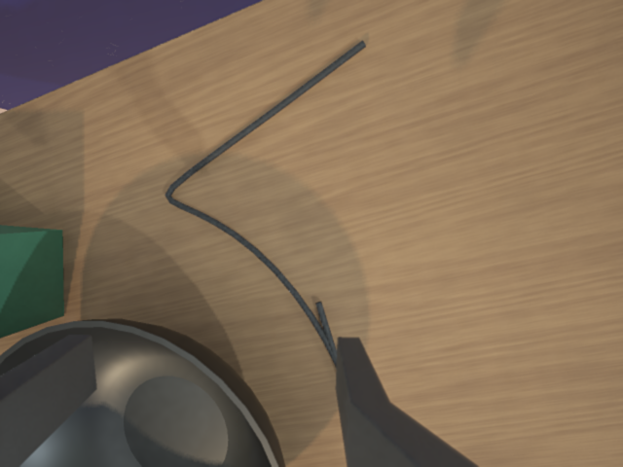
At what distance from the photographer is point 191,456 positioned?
0.210 m

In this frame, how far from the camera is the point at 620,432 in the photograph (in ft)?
0.544

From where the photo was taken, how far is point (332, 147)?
181mm

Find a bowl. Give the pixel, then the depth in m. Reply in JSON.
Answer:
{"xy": [153, 403], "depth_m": 0.212}

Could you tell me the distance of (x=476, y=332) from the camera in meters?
0.175

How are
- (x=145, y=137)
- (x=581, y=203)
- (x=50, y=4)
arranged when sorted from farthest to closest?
(x=50, y=4) → (x=145, y=137) → (x=581, y=203)

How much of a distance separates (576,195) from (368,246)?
108 millimetres

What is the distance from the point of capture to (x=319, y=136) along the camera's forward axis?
182mm

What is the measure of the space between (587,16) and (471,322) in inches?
6.47

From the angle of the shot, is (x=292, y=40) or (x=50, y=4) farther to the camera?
(x=50, y=4)

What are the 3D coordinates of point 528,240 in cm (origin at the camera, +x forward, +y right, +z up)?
(16.7, 11.5, -0.4)

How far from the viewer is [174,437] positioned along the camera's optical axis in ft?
0.692

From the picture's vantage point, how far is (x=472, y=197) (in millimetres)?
170

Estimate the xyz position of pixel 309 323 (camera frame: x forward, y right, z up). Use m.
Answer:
(0.192, -0.001, -0.055)

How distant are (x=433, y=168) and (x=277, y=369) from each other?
0.152m

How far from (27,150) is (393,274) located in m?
0.261

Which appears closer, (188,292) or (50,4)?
(188,292)

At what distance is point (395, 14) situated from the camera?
170 millimetres
